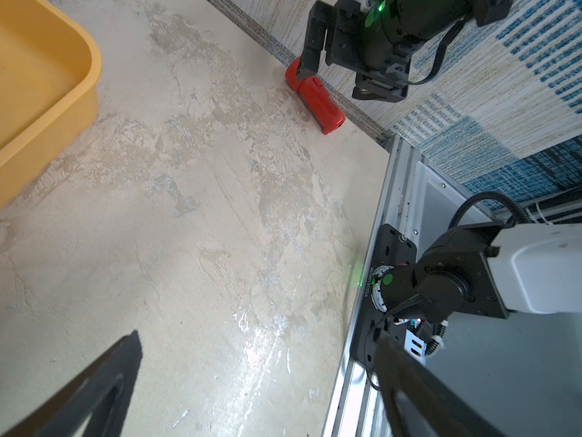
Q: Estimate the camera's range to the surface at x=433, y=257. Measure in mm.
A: 278
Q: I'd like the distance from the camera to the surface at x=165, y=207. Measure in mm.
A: 254
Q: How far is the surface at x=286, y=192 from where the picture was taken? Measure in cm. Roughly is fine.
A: 34
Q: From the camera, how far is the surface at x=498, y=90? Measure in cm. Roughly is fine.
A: 42
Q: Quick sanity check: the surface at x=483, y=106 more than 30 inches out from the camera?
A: No.
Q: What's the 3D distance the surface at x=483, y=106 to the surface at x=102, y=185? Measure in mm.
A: 568
